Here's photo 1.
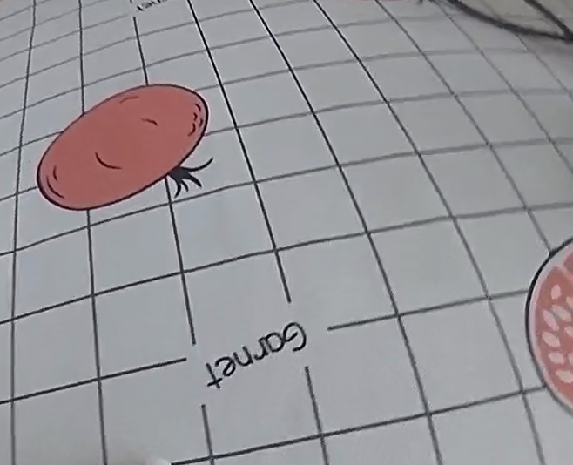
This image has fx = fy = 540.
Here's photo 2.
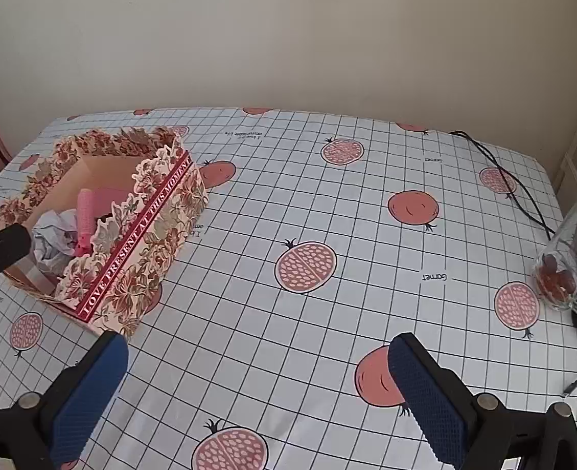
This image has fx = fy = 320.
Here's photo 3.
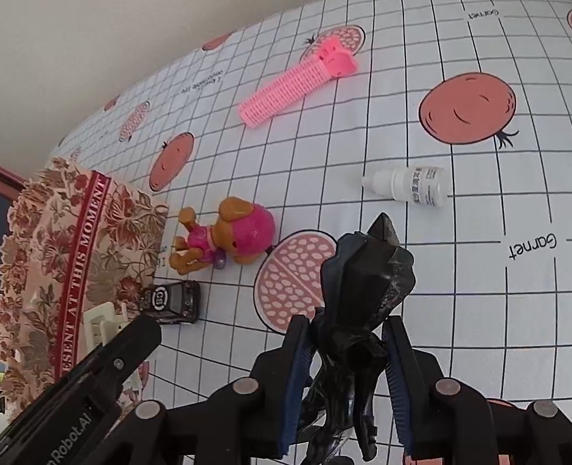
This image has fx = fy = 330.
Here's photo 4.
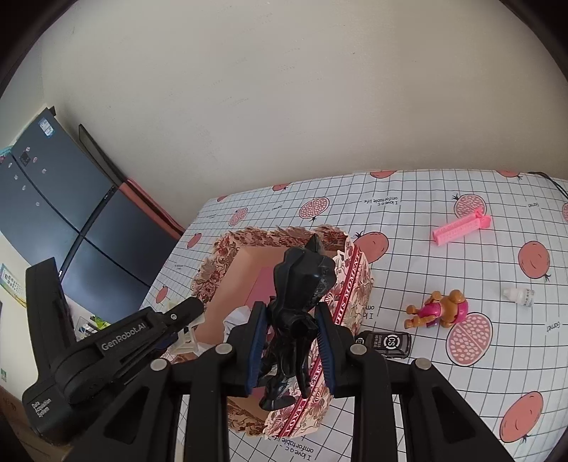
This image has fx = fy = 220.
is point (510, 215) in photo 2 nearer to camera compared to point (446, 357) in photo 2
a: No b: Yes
a
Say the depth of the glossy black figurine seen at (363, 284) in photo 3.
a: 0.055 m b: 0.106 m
b
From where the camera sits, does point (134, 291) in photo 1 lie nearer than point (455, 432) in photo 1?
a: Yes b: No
b
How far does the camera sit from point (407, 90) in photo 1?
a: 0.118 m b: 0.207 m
b
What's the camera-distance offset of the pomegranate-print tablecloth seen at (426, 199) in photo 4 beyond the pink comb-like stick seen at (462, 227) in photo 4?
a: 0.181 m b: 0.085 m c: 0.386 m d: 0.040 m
b
